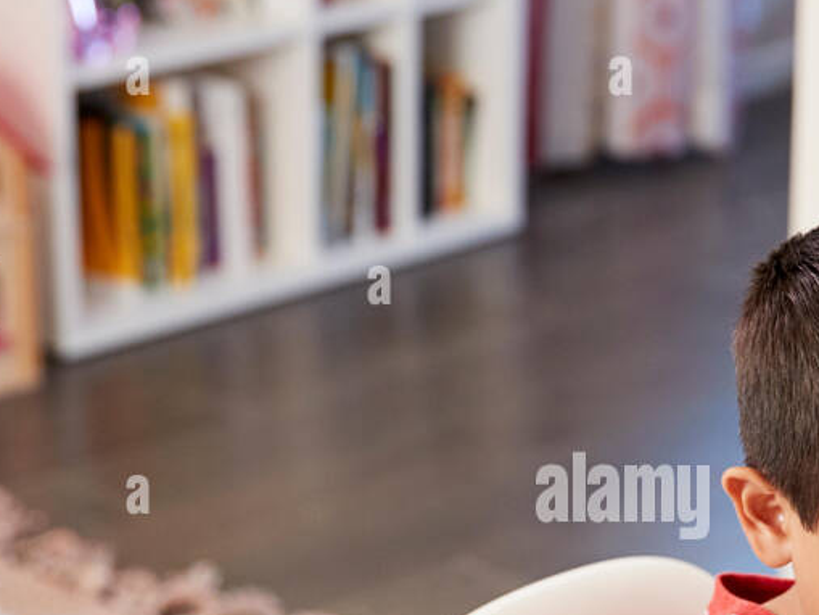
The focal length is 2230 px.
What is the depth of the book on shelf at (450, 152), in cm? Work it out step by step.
Endpoints: (451, 70), (448, 214)
Real span ≈ 29.0 cm
Apparent span = √((451 − 448)² + (214 − 70)²) = 144 px
Distance from the camera = focal length × real span ÷ apparent span = 2230 × 29.0 ÷ 144 = 449.1 cm
